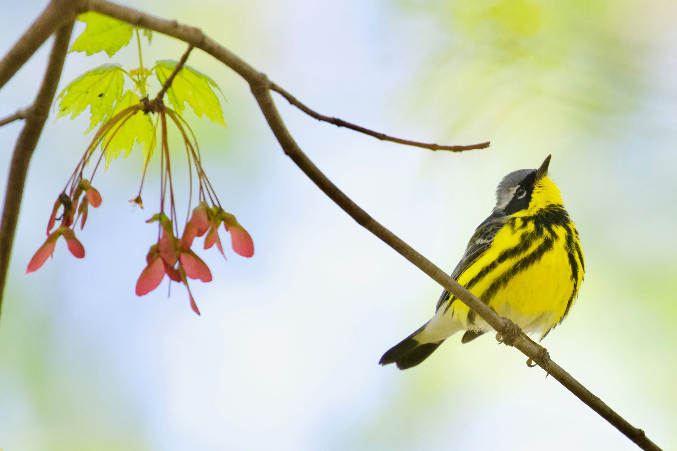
So how far away from us is the green maple leaf at column 104, row 34 in this picture?
(A) 0.251 m
(B) 0.393 m

(B) 0.393 m

Estimate the distance from the camera to the twig at column 367, row 130.
(A) 0.353 m
(B) 1.049 m
(C) 0.608 m
(D) 1.810 m

(A) 0.353 m

Actual length of the twig at column 367, row 130, please.
(A) 0.274 m
(B) 0.083 m
(C) 0.184 m
(D) 0.124 m

(B) 0.083 m

